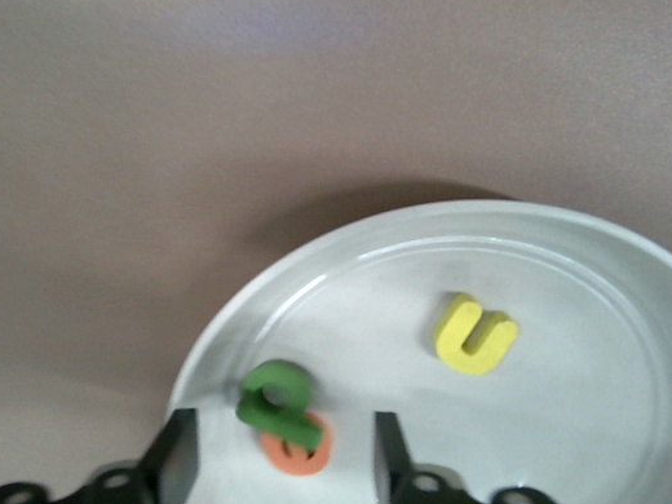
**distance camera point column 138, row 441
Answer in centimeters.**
About 19.8 cm from the camera.

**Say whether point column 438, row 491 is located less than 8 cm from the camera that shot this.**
No.

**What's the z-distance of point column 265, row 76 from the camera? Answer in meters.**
0.151 m, roughly.

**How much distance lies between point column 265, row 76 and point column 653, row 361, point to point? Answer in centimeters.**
My estimate is 16.0 cm.

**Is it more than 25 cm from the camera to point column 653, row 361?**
No.

